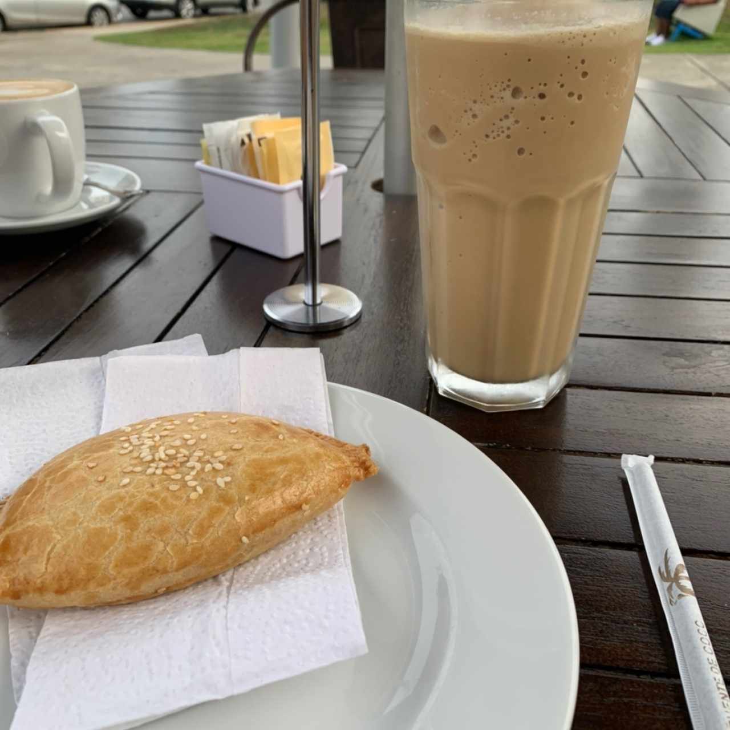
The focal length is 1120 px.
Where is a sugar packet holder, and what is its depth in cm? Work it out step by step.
Position in the image: (268, 210)
Opposite edges: (205, 203), (341, 218)
Span in the image = √((341 − 205)² + (218 − 203)²) = 137 px
Physical span ≈ 10.2 cm
Depth = focal length × physical span / span in the image = 1120 × 10.2 / 137 = 83.4 cm
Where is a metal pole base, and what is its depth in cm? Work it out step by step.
Position in the image: (309, 315)
Opposite edges: (263, 309), (362, 308)
Span in the image = √((362 − 263)² + (309 − 308)²) = 99 px
Physical span ≈ 6.7 cm
Depth = focal length × physical span / span in the image = 1120 × 6.7 / 99 = 75.8 cm
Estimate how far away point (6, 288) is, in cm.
78.8
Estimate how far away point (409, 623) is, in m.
0.526
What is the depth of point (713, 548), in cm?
56.4
